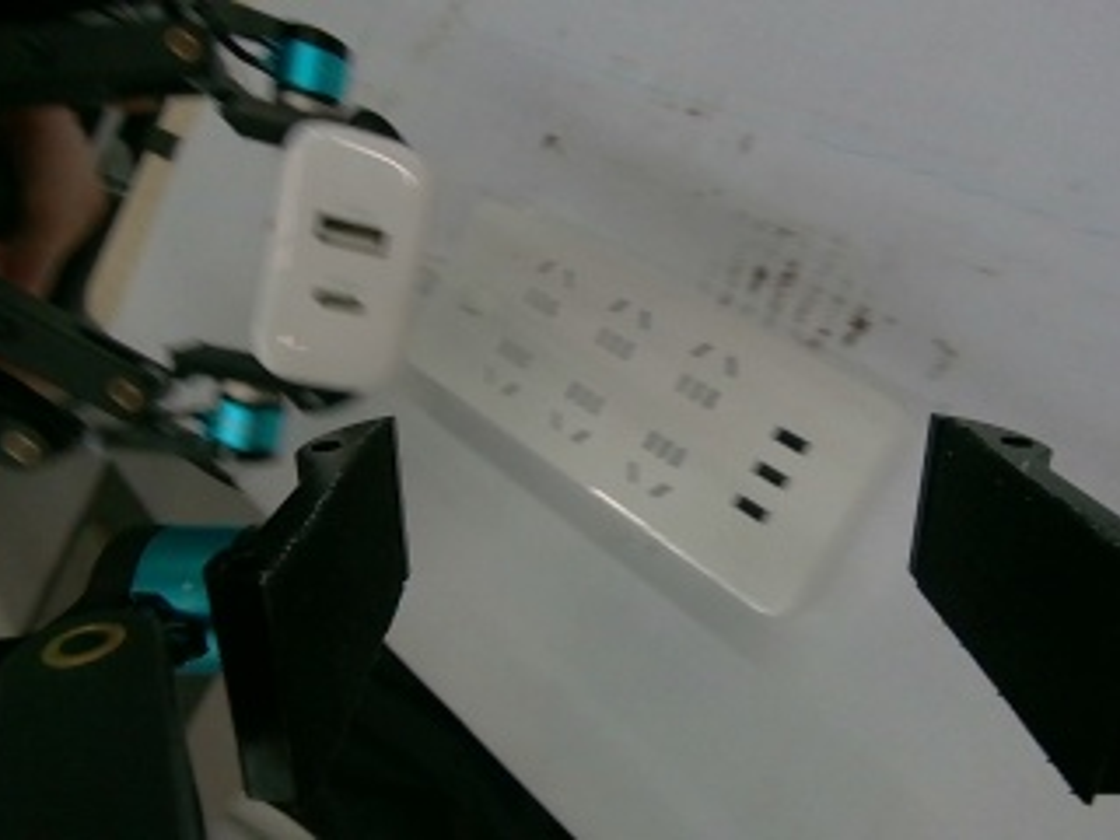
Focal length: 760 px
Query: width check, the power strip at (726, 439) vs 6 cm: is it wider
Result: yes
